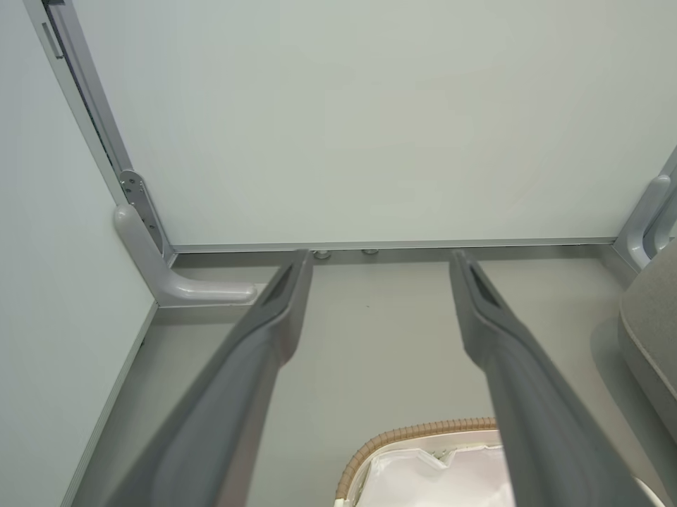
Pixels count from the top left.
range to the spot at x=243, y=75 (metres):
0.469
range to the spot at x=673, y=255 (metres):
0.411
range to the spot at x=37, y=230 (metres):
0.344
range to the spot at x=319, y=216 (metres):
0.629
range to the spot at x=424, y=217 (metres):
0.639
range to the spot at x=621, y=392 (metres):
0.512
